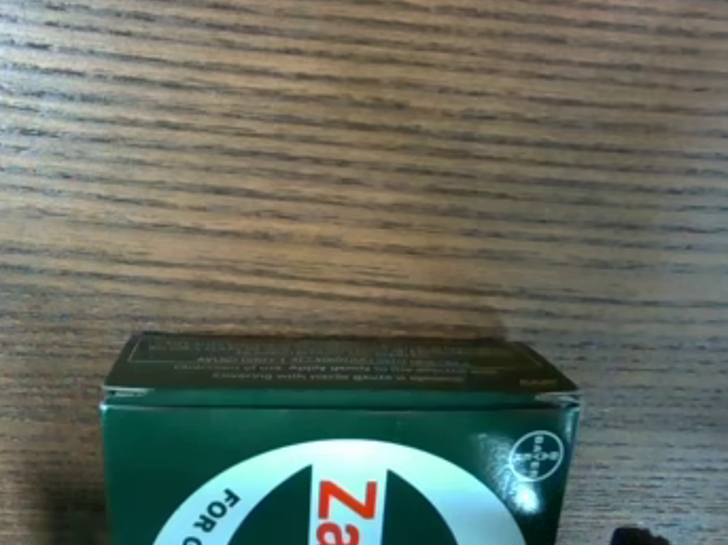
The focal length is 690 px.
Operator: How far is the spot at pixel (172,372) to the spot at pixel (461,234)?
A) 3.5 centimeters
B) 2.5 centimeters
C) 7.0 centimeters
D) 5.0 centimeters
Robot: D
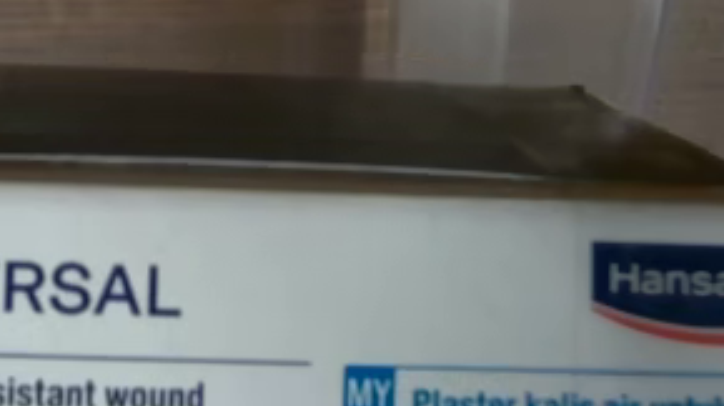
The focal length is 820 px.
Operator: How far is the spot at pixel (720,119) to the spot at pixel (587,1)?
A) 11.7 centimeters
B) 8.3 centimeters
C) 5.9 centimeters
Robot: C
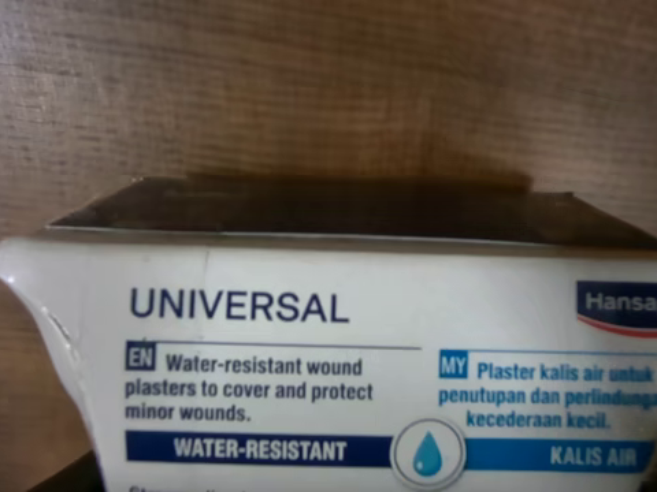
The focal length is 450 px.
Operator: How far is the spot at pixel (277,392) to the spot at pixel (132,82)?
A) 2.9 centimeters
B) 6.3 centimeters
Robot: B
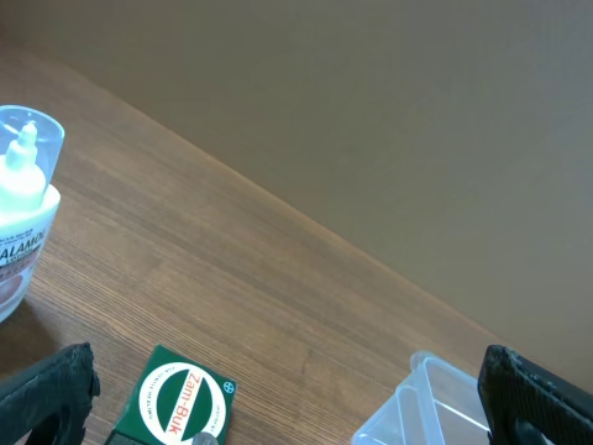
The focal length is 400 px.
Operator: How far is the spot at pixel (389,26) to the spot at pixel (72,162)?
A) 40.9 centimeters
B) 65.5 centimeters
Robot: A
